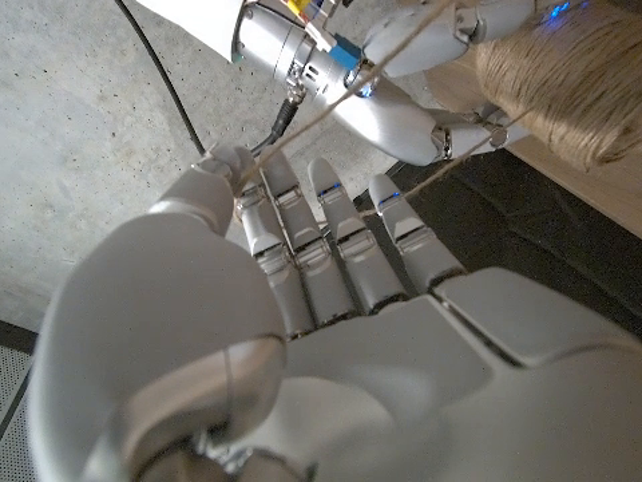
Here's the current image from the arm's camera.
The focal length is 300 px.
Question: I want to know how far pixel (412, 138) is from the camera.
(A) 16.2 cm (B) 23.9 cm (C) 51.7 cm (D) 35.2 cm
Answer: (B) 23.9 cm

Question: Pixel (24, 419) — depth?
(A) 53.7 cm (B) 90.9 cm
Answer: (B) 90.9 cm

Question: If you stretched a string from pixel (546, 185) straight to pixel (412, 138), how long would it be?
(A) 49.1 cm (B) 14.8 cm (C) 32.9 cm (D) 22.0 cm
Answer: (A) 49.1 cm

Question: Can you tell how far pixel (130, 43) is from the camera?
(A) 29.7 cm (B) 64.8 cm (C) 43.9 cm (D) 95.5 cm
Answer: (B) 64.8 cm

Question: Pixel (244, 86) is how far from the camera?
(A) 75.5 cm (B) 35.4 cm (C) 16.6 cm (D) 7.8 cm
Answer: (A) 75.5 cm

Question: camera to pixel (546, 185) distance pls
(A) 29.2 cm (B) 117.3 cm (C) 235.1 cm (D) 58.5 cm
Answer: (D) 58.5 cm

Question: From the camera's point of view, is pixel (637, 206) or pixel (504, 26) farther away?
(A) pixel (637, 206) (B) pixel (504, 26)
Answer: (A) pixel (637, 206)

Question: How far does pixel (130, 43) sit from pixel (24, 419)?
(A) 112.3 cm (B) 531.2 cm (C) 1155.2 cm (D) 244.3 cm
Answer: (A) 112.3 cm

